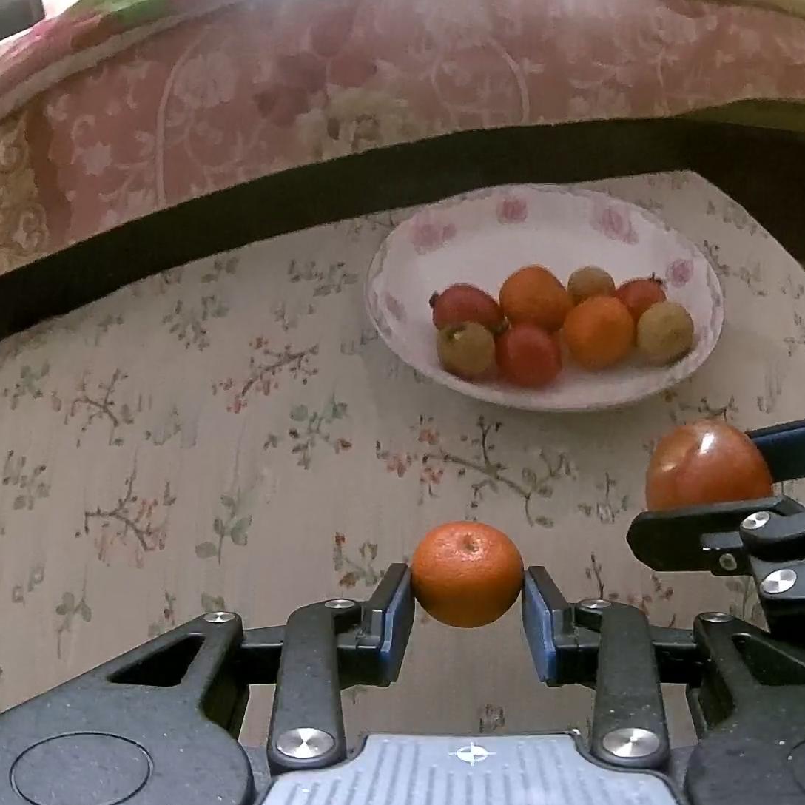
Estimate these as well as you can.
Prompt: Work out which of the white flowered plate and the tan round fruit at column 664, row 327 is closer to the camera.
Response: The tan round fruit.

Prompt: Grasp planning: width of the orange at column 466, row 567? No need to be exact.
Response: About 0.03 m.

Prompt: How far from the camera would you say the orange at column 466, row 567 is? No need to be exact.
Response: About 0.14 m.

